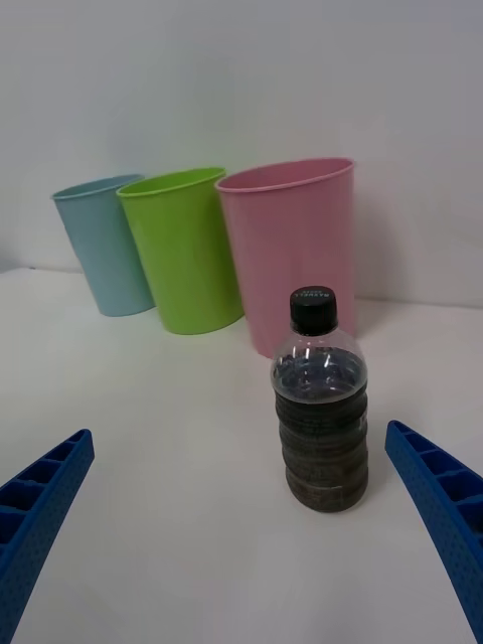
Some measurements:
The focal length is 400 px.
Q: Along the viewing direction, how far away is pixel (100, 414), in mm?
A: 479 millimeters
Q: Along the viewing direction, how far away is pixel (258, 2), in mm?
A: 494 millimeters
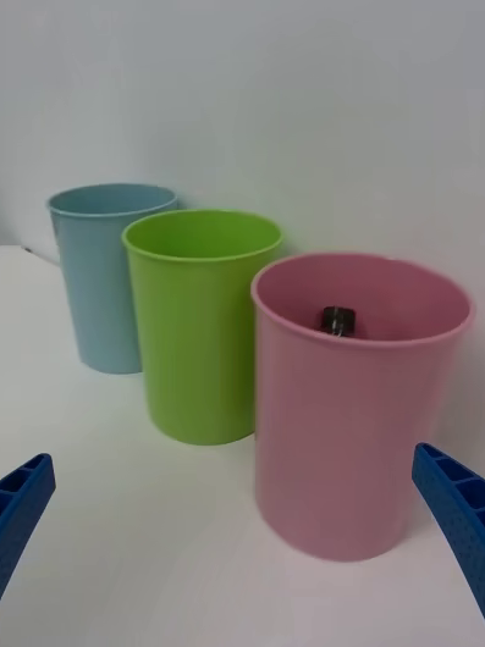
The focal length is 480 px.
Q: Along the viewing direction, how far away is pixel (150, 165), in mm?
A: 667 millimeters
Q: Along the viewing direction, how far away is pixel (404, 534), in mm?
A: 428 millimeters
